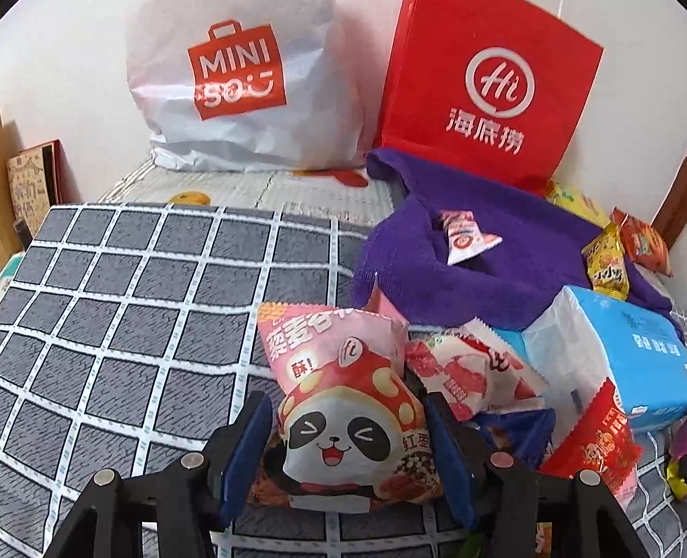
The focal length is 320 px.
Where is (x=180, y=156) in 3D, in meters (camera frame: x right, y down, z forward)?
(-0.179, -0.141, 0.301)

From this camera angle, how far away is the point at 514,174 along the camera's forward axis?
0.339 metres

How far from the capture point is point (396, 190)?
0.295m

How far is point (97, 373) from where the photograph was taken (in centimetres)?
12.3

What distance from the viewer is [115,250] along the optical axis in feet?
0.600

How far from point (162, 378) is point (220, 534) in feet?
0.257

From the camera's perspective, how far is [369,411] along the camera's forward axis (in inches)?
3.64

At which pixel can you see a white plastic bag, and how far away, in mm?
[239,72], 244 mm

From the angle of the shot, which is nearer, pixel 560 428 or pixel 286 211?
pixel 560 428

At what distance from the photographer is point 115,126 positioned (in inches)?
15.34

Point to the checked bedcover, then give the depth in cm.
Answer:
[109, 320], 14.8 cm

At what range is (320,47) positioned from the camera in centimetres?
23.1

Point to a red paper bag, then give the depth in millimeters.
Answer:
(487, 77), 272 millimeters

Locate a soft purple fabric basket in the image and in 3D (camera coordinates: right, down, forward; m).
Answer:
(487, 279), at (0.083, -0.001, 0.172)

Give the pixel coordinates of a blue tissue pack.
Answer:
[631, 351]

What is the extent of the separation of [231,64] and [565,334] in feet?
1.128

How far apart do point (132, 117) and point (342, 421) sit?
0.554 metres

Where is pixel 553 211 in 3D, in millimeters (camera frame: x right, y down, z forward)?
(268, -95, 339)

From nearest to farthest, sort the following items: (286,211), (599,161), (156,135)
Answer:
(286,211) < (156,135) < (599,161)

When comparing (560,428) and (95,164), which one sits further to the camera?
(95,164)

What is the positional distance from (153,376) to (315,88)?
0.271m

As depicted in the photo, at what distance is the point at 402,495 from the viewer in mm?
92
